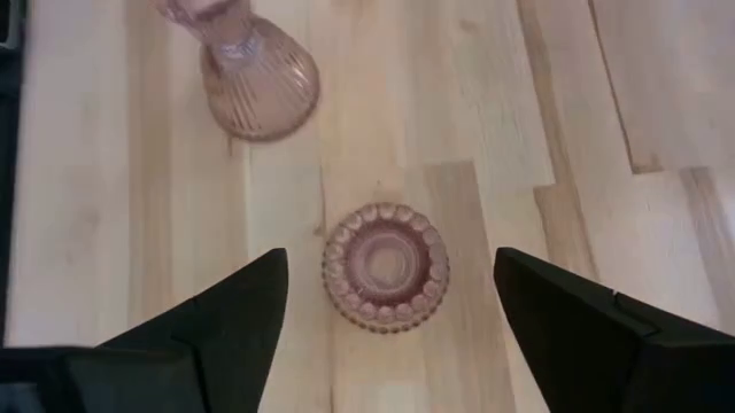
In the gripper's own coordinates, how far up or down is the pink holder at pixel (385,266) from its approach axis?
4.9 cm down.
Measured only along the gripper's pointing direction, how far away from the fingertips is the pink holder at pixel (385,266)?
8.4 cm.
